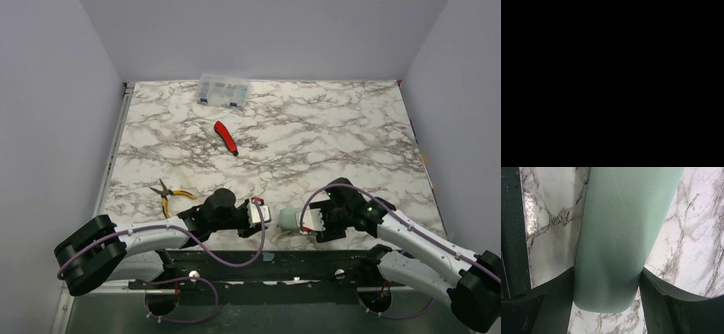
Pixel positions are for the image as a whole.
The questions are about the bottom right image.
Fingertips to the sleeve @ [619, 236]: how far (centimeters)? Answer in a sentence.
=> Measured from the fingertips, the sleeve @ [619, 236] is 5.2cm away.
